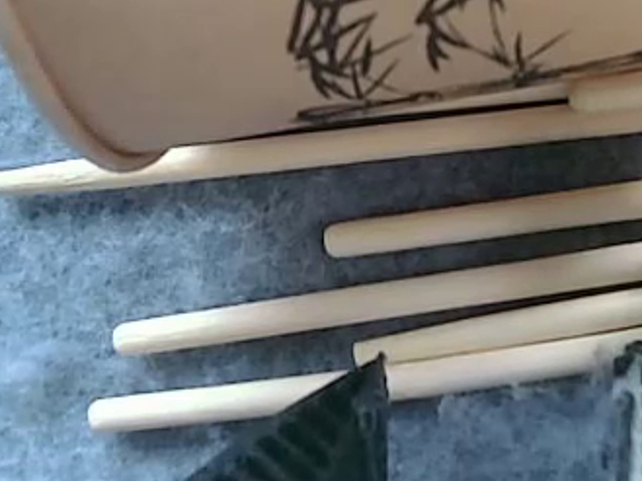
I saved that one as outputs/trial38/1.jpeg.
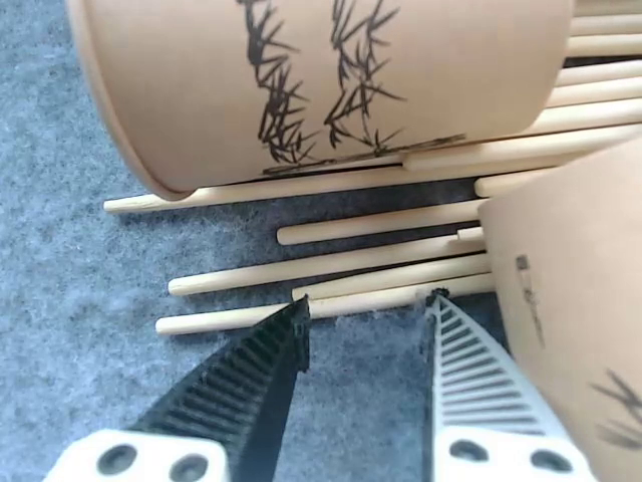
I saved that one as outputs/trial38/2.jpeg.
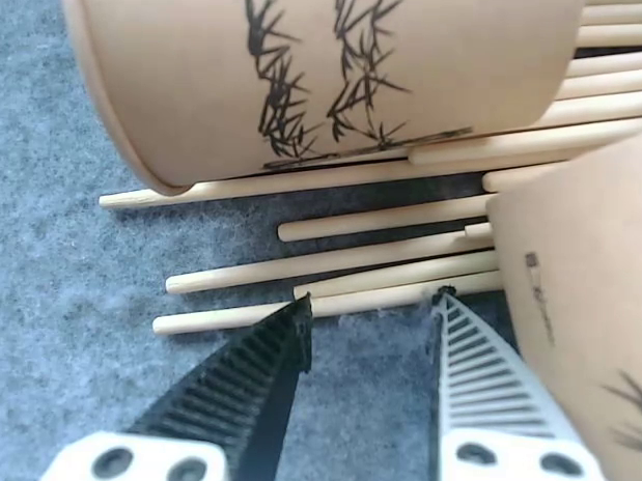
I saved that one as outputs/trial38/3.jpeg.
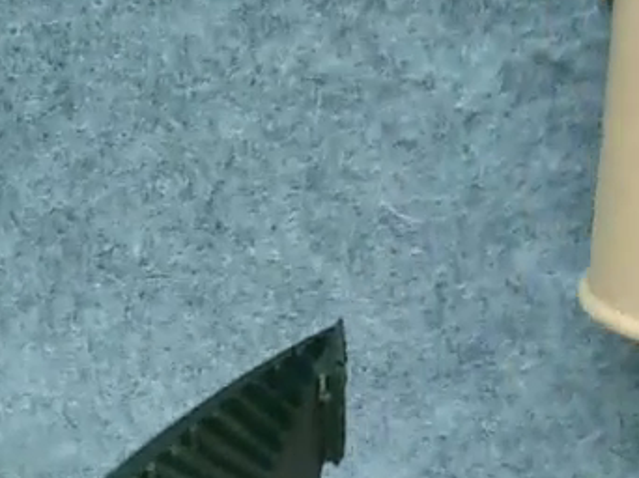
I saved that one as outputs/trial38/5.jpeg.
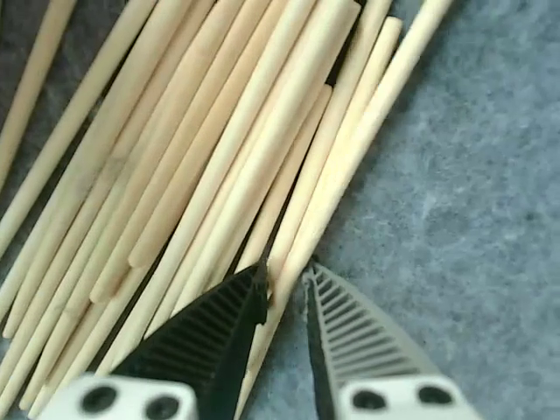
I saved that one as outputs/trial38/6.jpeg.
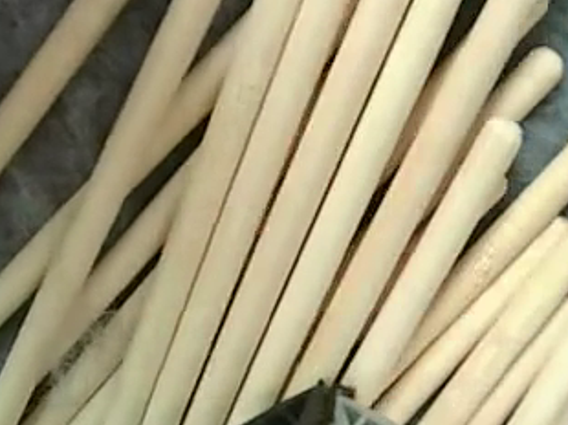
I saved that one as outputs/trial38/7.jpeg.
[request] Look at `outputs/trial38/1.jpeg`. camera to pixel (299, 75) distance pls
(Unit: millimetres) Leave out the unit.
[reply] 97
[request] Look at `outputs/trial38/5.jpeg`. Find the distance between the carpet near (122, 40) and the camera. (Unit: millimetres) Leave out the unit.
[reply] 234
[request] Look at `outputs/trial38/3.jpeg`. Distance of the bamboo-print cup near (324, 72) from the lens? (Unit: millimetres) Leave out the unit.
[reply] 85
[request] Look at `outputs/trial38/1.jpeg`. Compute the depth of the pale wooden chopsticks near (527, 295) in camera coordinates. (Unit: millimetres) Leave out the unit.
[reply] 132
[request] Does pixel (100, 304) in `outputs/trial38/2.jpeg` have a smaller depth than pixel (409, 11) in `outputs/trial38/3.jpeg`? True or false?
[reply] False
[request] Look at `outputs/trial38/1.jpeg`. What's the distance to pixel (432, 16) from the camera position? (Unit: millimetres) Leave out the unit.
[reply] 91
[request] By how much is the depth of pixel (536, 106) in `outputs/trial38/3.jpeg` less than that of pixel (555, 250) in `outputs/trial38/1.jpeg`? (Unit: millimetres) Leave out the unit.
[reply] 37
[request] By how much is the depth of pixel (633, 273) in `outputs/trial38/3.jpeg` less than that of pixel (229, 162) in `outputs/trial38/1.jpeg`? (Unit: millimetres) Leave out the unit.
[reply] 79
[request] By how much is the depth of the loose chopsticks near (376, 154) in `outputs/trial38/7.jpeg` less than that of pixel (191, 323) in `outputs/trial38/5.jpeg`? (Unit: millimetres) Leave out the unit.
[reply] 145
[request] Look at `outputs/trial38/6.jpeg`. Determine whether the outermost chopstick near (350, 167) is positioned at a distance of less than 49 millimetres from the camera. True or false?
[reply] False
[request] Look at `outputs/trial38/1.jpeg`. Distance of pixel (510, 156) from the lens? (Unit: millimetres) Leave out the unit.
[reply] 139
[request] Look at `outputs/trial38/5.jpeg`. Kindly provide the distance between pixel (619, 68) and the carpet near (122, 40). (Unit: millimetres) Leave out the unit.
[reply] 137
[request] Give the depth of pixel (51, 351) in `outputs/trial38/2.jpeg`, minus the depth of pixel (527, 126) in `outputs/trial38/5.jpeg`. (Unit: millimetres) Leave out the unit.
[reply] -48
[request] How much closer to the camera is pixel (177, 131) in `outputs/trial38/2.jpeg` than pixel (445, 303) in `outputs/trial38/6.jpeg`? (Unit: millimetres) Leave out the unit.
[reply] 32
